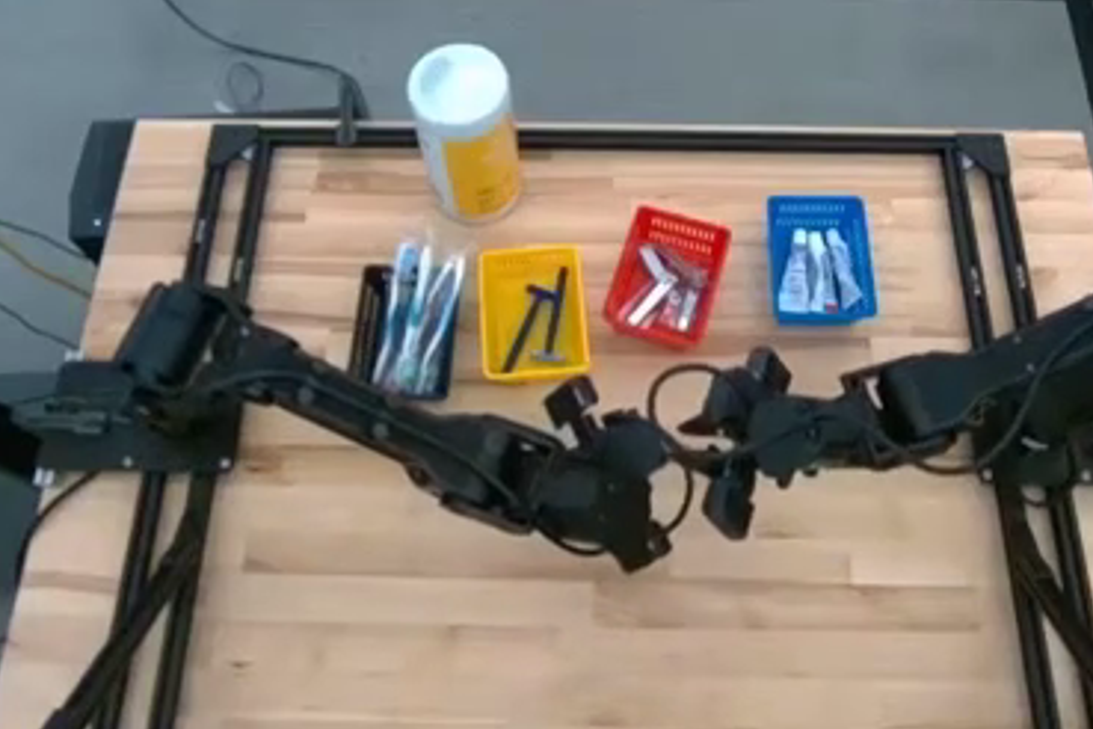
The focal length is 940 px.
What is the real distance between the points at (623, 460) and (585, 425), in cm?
8.1
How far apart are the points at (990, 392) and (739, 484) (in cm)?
22.5
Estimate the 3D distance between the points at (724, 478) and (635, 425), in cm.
9.3
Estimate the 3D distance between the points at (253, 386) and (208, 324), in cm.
7.9
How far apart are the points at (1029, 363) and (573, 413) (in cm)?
38.9
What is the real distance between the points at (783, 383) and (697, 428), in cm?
9.6
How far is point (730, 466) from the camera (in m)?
0.855
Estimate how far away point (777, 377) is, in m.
0.901
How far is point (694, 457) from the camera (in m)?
0.884
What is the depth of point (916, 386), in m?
0.753
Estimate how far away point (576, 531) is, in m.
0.730
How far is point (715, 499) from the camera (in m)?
0.812
